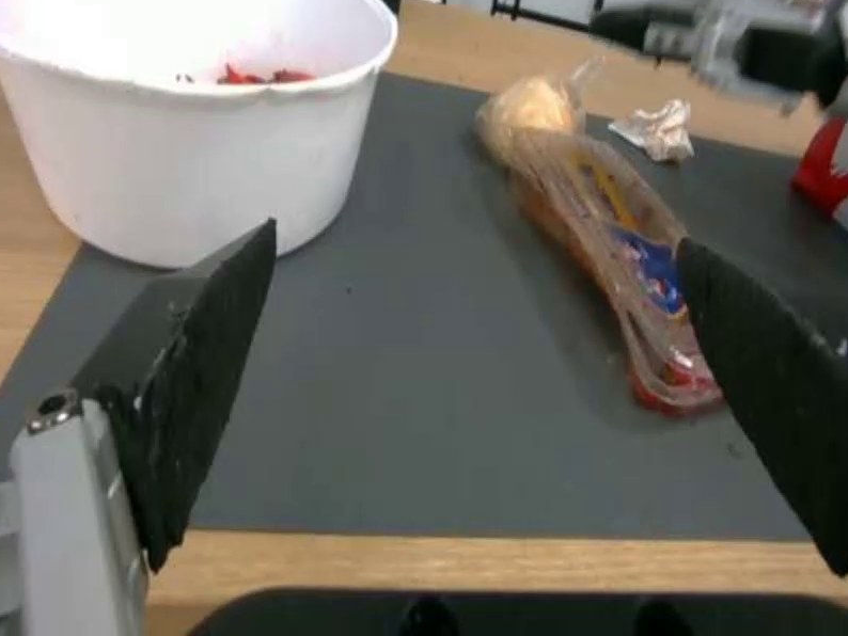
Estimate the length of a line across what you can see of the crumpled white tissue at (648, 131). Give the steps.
Physical size ≈ 6.9 cm
Endpoints: (617, 134), (688, 129)
Size in pixels = √((688 − 617)² + (134 − 129)²) = 71 px
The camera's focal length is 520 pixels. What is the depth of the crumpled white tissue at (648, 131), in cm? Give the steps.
Distance = focal length × physical size ÷ size in pixels = 520 × 6.9 ÷ 71 = 50.5 cm
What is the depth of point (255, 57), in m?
0.403
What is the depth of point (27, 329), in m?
0.238
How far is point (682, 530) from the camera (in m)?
0.244
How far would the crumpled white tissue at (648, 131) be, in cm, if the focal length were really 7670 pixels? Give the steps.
Distance = focal length × physical size ÷ size in pixels = 7670 × 6.9 ÷ 71 = 745.4 cm
